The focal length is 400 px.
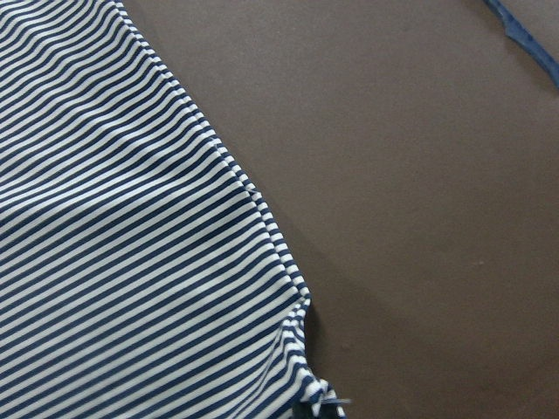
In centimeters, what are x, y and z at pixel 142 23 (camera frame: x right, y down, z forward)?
(-8.2, -11.1, 24.1)

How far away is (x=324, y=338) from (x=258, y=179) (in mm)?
87

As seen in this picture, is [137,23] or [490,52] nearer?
[490,52]

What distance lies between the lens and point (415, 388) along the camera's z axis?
18.6 centimetres

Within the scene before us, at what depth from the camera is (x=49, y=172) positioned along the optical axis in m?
0.233

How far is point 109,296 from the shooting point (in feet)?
0.691

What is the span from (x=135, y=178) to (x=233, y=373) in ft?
0.381

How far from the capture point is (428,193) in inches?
7.94

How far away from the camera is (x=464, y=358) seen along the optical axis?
0.611 ft

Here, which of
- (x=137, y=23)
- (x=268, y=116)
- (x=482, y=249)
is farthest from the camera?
(x=137, y=23)

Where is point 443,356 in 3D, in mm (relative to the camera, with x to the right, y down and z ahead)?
(75, 69, 187)

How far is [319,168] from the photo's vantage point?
0.211 m

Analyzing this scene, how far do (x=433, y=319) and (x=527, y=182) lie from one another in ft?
0.267

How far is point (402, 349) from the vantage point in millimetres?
190

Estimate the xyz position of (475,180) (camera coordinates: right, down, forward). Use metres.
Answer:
(0.096, -0.014, 0.200)

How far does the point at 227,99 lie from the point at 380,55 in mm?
87

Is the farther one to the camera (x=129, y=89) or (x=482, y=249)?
(x=129, y=89)

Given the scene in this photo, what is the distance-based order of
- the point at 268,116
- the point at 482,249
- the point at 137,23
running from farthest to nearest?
1. the point at 137,23
2. the point at 268,116
3. the point at 482,249

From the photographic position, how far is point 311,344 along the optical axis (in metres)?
0.196

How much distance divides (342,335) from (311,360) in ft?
0.063

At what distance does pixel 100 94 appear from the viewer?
0.237 meters

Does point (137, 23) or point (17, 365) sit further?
point (137, 23)

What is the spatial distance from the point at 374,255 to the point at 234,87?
11.9 cm
